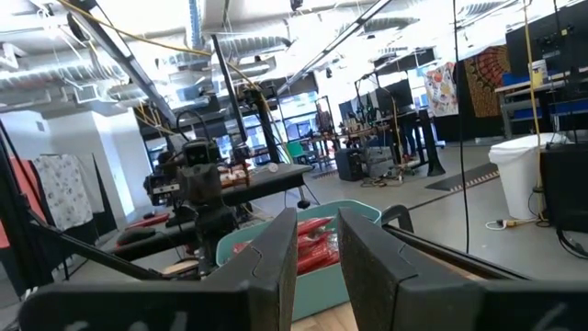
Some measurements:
The range from the camera to the point at (x=405, y=203) is 326 cm.
Of the point at (x=569, y=90) and the point at (x=470, y=96), the more remote from the camera is the point at (x=470, y=96).
In this image, the depth of the point at (x=503, y=145) is roughly 219 cm.
Between the point at (x=496, y=192) and the point at (x=397, y=145), the one that comes first in depth is the point at (x=496, y=192).
